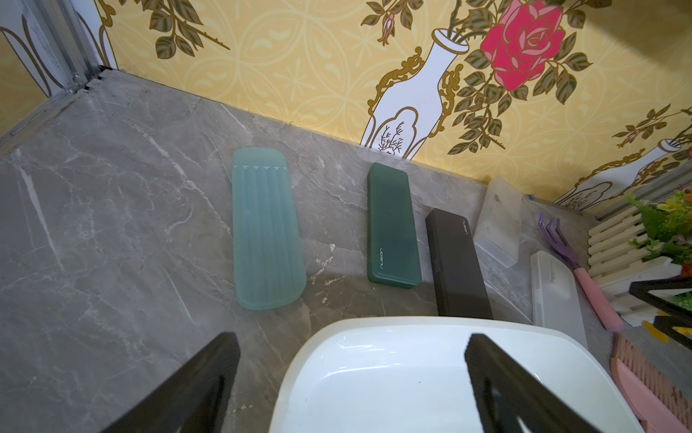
1. Does reaching the teal case at (264, 228) mean moving the hand left or right?
Options: right | left
left
2. If we only count the gripper's forward direction, how far is the teal case at (264, 228) from the fingertips?
Options: 36.8 centimeters | 20.6 centimeters | 65.6 centimeters
20.6 centimeters
